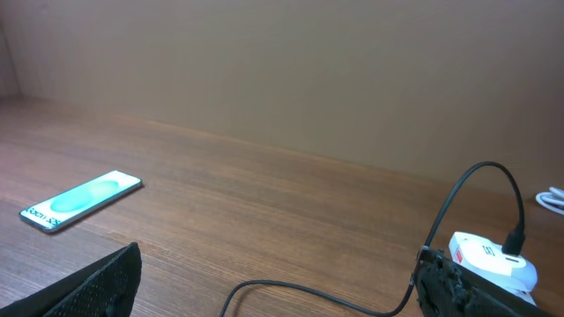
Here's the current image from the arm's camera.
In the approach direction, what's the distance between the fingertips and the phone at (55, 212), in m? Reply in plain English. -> Counting only the direction the gripper points, the phone at (55, 212) is ahead of the jaw tips by 0.235 m.
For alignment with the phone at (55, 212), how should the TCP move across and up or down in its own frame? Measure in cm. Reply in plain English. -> The in-plane displacement from the gripper axis to the phone at (55, 212) amounts to 29.6 cm left and 14.9 cm down.
